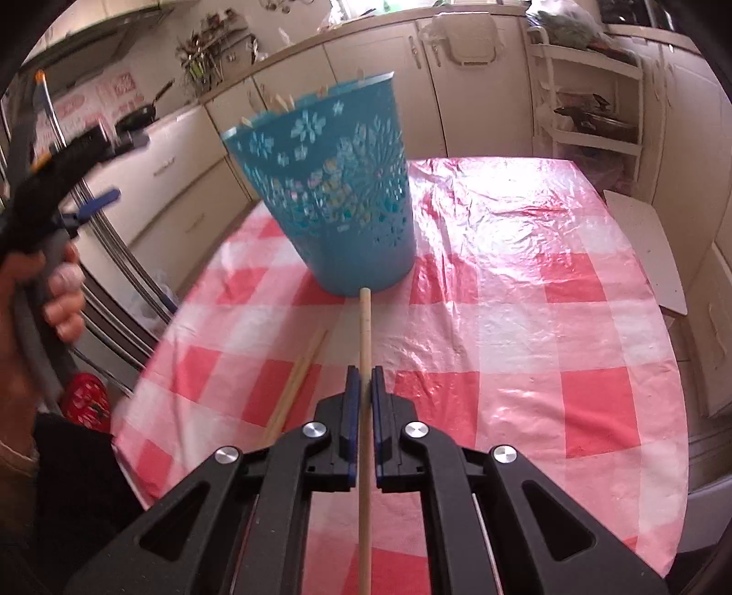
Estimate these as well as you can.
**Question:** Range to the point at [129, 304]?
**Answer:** roughly 75.5 cm

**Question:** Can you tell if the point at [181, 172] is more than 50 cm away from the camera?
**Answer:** yes

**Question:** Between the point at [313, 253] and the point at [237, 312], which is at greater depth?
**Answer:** the point at [237, 312]

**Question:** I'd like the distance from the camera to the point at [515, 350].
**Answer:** roughly 16.4 cm

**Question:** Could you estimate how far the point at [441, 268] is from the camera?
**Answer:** roughly 23.1 cm

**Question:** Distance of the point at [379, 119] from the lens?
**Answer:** roughly 13.7 cm

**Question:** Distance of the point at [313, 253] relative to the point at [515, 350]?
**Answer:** roughly 15.9 cm

